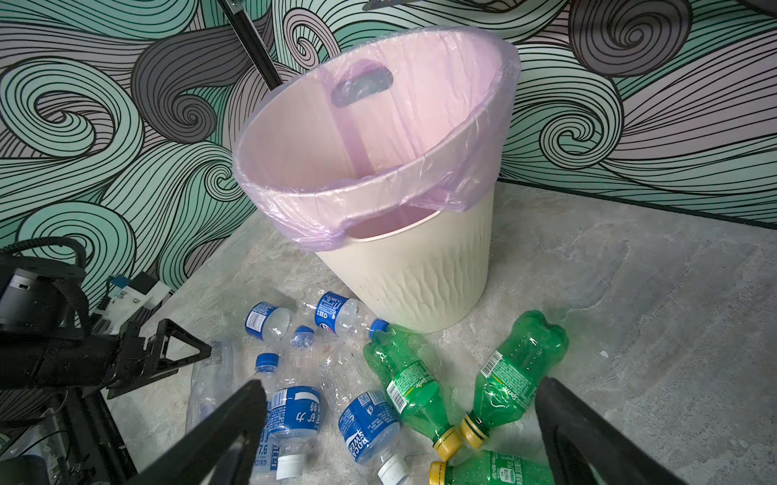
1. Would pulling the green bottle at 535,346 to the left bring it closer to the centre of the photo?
yes
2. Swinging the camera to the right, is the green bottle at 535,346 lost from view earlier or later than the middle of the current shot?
later
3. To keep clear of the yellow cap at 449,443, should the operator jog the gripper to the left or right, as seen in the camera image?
left
